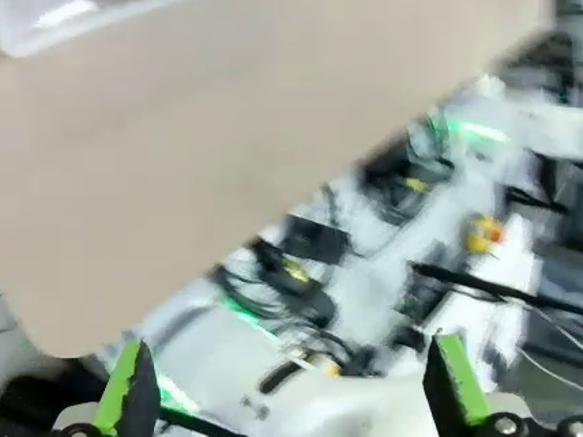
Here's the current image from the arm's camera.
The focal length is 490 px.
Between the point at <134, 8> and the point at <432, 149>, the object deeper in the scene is the point at <432, 149>.
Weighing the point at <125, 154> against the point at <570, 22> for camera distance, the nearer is the point at <125, 154>.
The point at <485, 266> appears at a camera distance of 117.5 cm.
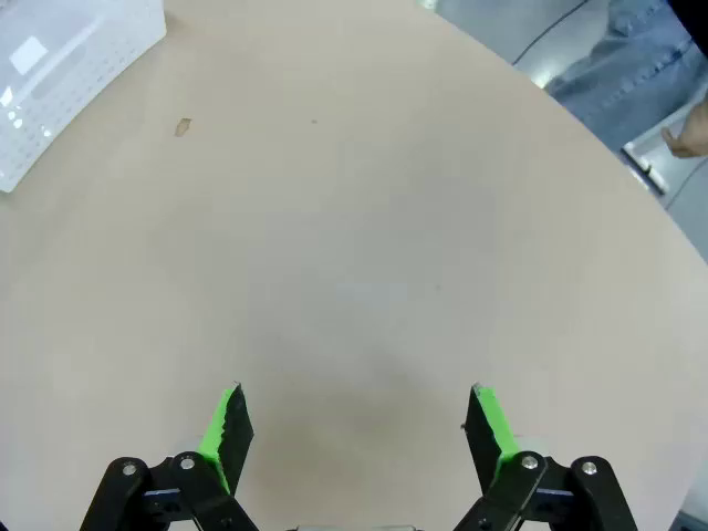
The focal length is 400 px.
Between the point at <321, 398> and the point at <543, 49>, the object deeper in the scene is the point at <543, 49>.
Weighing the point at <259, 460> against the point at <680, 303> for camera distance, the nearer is the point at <259, 460>.
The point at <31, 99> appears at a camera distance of 19.0 cm.
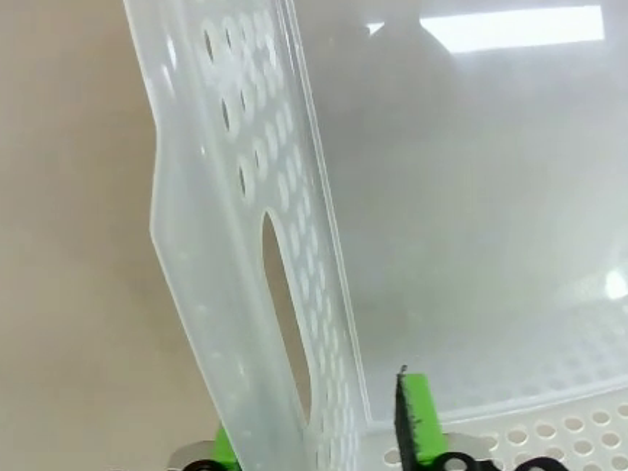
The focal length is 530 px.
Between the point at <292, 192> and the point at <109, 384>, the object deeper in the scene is the point at <109, 384>.
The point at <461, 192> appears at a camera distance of 15.2 cm.
